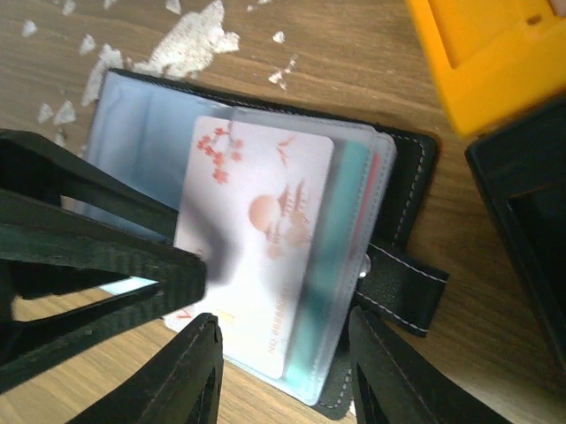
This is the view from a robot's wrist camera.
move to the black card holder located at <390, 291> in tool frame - 33 mm right, 1 mm up, 16 mm forward
